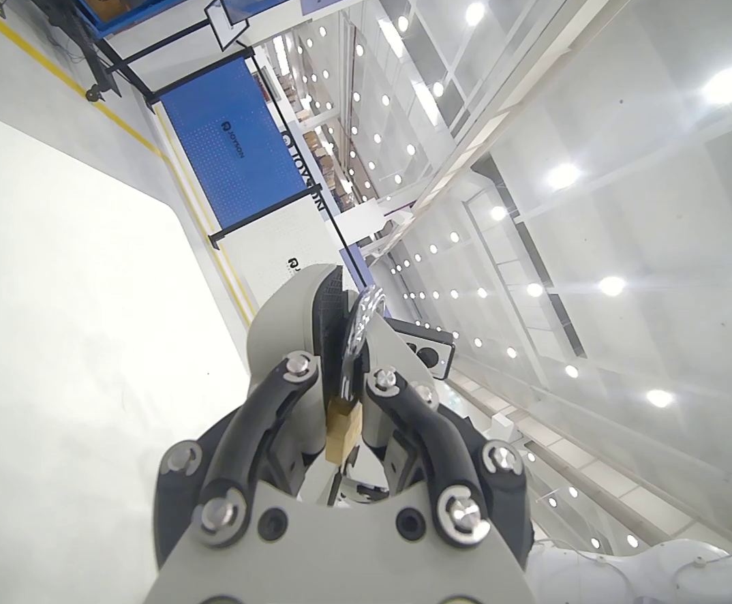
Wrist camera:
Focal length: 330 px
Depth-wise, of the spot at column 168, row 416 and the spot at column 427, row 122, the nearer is the spot at column 168, row 416.
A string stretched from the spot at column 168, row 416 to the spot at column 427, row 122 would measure 6146 millimetres.
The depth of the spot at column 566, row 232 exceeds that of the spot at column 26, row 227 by 4420 millimetres.
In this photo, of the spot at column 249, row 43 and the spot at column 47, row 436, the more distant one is the spot at column 249, row 43.
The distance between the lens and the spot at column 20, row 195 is 265 millimetres.
